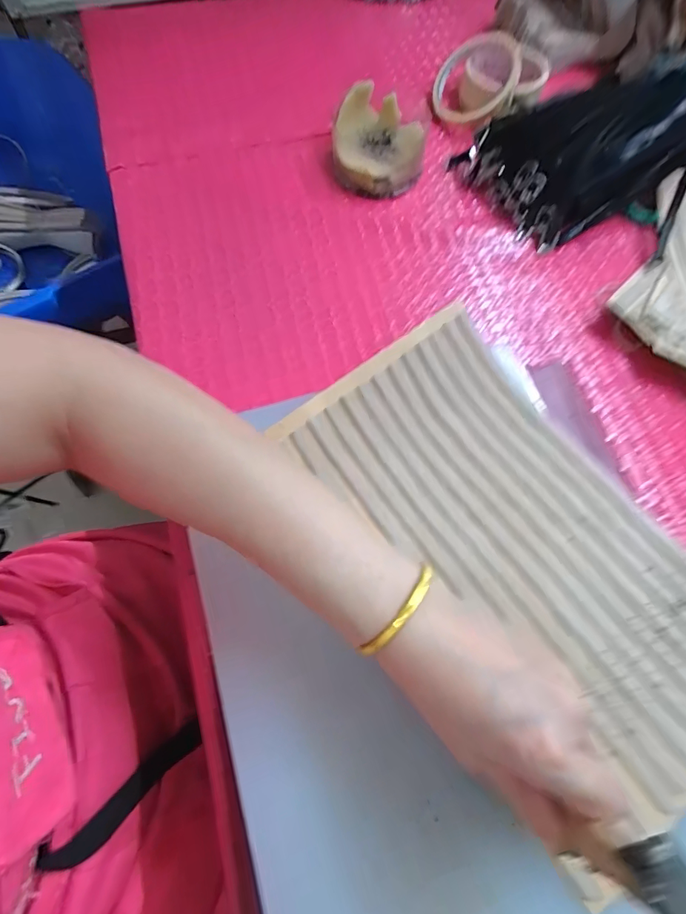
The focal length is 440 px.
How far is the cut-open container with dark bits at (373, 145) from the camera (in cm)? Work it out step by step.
Edges: (370, 80), (370, 197)
True size ≈ 11.6 cm
Size in pixels = 197 - 80 = 117 px
Distance = focal length × true size / size in pixels = 440 × 11.6 / 117 = 43.6 cm
